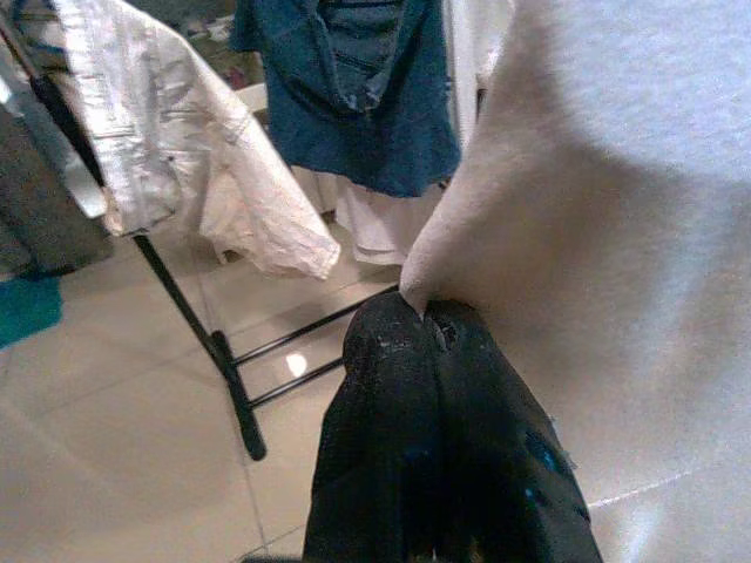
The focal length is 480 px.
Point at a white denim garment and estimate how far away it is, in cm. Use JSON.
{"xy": [185, 157], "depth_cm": 69.1}
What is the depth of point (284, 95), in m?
0.84
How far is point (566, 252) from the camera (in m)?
0.07
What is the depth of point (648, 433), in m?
0.10
